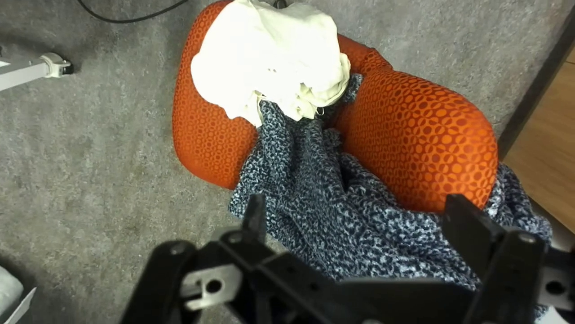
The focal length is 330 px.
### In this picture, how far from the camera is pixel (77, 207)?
165 cm

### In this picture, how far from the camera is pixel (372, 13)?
124 cm

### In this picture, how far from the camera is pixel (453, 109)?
45 cm

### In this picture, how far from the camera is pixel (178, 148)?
97 cm

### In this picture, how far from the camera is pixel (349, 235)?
48 cm

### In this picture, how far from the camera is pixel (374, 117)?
60 cm

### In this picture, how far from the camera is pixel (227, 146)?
92 cm

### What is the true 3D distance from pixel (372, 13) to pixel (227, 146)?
78 cm

